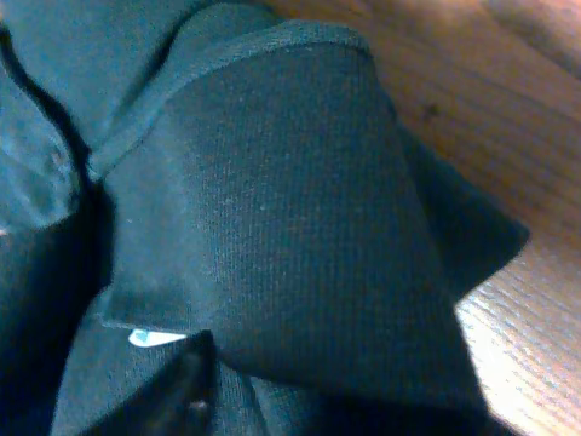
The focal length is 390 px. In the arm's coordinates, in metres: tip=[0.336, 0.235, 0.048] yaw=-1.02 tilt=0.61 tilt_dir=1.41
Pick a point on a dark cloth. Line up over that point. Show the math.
Dark cloth: at (205, 177)
Where the gripper would land: (371, 303)
Error right in the picture ≈ -0.012 m
Error up in the picture ≈ 0.044 m
Picture right, in the arm's axes = (cos(yaw), sin(yaw)) = (cos(-1.02), sin(-1.02)) = (0.523, -0.852)
Picture up, in the arm's axes = (-sin(yaw), cos(yaw)) = (0.852, 0.523)
Move = error right × picture right + error up × picture up = -0.012 × (0.523, -0.852) + 0.044 × (0.852, 0.523) = (0.031, 0.033) m
Target = tip + move = (0.336, 0.235) + (0.031, 0.033) = (0.367, 0.268) m
Length of the move = √(0.031² + 0.033²) = 0.045 m
Lined up before moving (within 0.02 m)? 0.045 ≥ 0.02, so no
